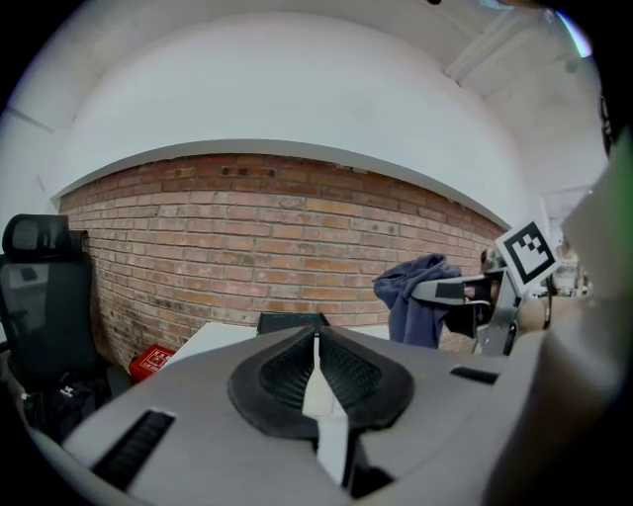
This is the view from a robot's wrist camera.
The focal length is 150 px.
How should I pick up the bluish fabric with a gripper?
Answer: Pinch a loose fold and lift gently.
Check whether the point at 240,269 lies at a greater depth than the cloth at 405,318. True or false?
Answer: true
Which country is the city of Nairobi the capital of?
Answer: Nairobi is the capital of Kenya.
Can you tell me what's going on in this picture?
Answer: A wide fisheye view from a gripper shows its dark jaws in front of a brick wall, with an office chair on the left and, on the right, a bluish cloth beside another device carrying a black-and-white marker.
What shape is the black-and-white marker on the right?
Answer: It is square.
